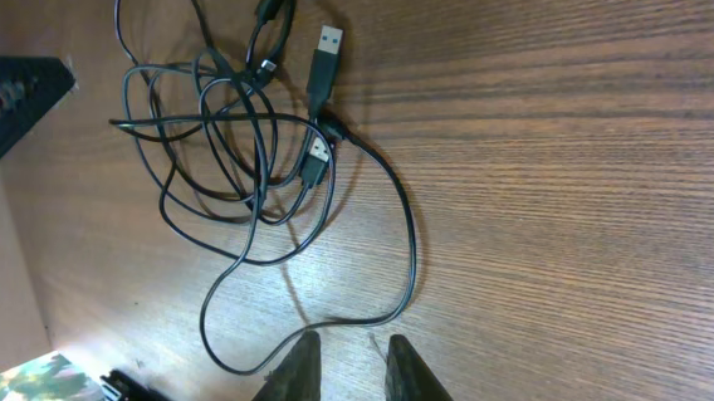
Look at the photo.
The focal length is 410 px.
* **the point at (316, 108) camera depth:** 9.6 inches
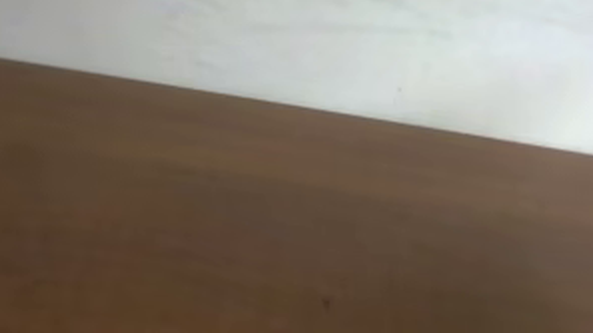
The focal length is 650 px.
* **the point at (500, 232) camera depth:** 19.3 inches
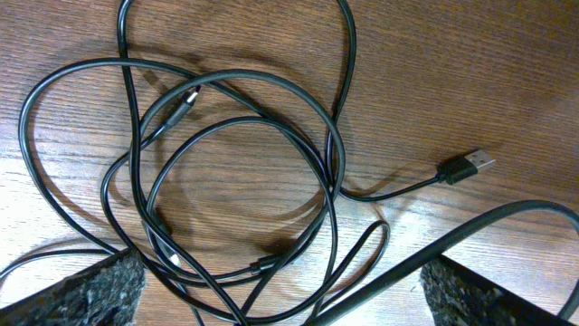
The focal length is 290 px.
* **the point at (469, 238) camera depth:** 8.3 inches
